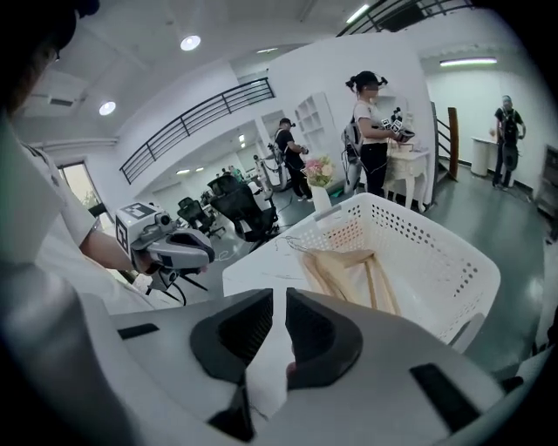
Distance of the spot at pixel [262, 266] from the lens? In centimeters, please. 57.0 centimeters.
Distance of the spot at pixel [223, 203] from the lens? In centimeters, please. 128.0 centimeters.
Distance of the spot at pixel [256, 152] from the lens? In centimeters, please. 448.1 centimeters.
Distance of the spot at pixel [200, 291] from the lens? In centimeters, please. 167.0 centimeters.
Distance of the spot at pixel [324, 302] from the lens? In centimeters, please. 7.9 centimeters.
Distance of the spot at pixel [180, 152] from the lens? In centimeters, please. 332.9 centimeters.
